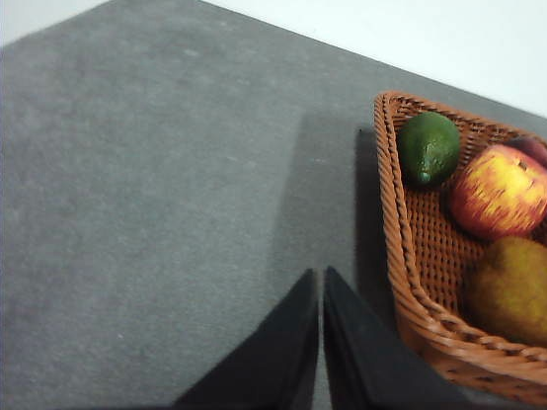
Input: With the yellow-brown fruit at x=518, y=289 as the goal, is the required motion of the green lime at x=429, y=147 to the left or to the right in the image?
Output: right
Input: Starting from the green lime at x=429, y=147, which way in the image do you go to reach the yellow-brown fruit at x=518, y=289: up or down?
Output: down
Input: Would the red-yellow apple at x=502, y=191 be too wide to fit between fingers spread 0.1 m apart? Write 1 for yes and 0 for no.
Output: 0
